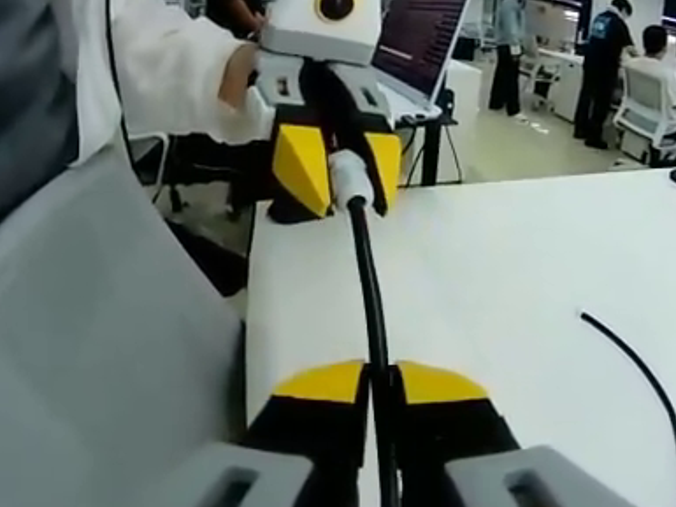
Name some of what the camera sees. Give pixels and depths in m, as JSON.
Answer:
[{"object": "gland", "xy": [346, 181], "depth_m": 0.164}]

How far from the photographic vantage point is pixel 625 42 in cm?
209.8

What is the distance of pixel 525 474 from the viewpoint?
0.175 feet

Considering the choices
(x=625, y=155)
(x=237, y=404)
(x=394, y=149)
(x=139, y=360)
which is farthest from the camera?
(x=625, y=155)

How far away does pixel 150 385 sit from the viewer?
254mm

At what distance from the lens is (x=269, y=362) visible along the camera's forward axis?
1.202 ft

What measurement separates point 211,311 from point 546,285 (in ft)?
1.34

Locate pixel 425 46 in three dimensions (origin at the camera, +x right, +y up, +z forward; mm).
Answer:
(144, 353, 548)

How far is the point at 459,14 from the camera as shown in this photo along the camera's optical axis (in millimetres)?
456

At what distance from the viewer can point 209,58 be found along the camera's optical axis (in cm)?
26.8

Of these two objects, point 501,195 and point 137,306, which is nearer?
point 137,306

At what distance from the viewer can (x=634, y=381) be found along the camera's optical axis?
290 millimetres

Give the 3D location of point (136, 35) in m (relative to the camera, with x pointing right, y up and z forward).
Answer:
(-0.195, 0.187, 0.260)

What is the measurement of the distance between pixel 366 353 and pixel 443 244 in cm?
22.2

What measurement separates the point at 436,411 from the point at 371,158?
0.13 m

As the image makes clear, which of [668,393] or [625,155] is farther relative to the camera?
[625,155]

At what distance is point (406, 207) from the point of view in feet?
1.98

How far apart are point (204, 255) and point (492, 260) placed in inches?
31.24
